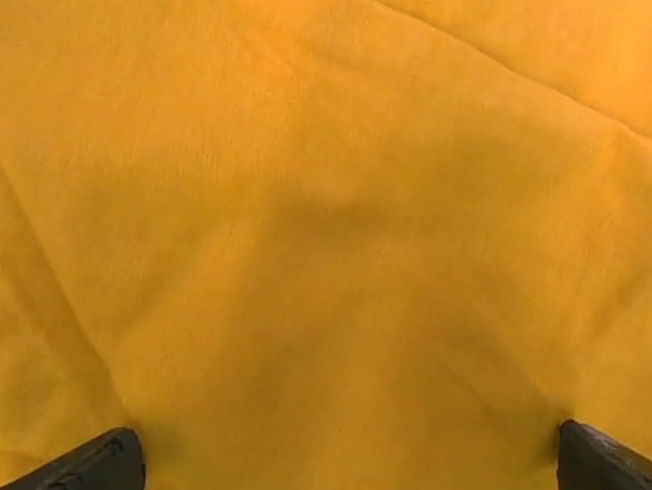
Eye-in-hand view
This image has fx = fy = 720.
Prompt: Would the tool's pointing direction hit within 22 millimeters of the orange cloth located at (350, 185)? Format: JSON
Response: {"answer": false}

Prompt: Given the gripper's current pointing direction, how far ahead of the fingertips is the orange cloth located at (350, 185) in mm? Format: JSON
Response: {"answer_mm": 39}

